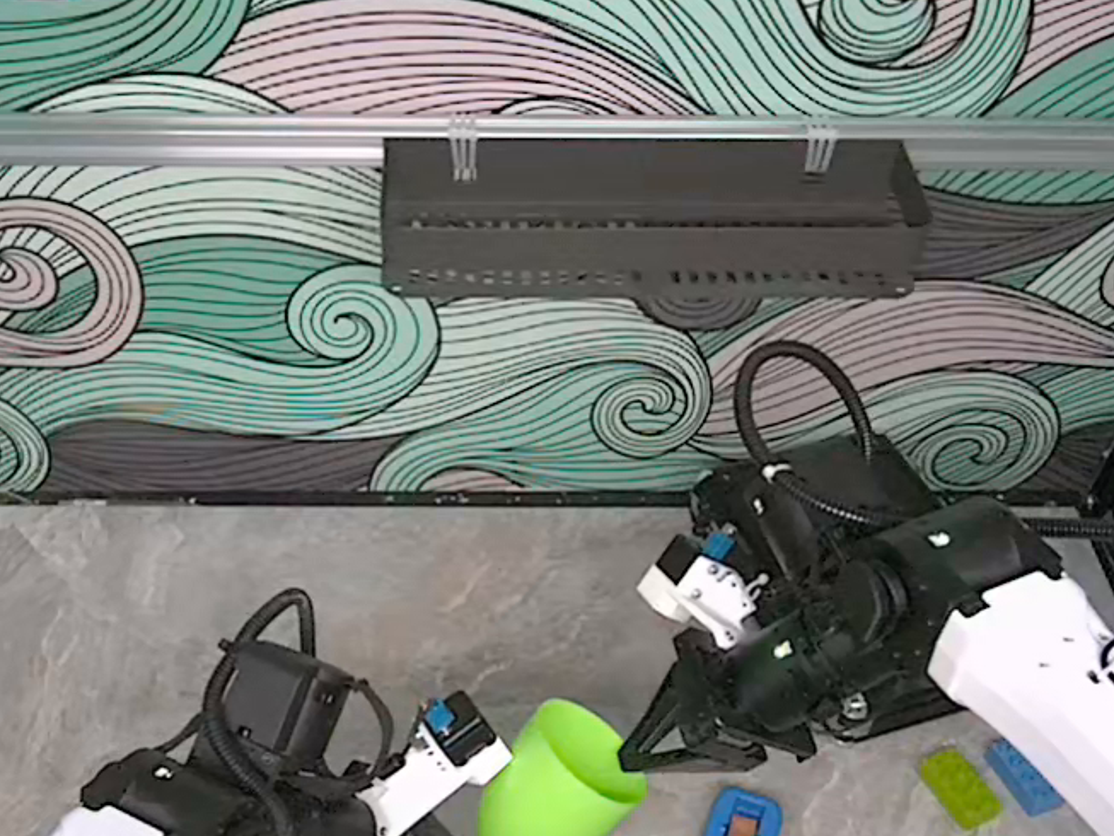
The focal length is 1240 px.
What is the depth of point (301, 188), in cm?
102.7
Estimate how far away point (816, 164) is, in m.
0.968
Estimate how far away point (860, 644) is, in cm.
60.7
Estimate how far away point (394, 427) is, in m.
1.217
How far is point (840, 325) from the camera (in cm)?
113.6
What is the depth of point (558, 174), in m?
0.969
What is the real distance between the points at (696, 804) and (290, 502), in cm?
51.5
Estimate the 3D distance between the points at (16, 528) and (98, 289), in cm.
26.4
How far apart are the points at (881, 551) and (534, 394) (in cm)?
64.9
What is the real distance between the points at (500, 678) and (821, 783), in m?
0.288
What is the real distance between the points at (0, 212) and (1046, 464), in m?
1.022
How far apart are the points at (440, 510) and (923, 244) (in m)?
0.528
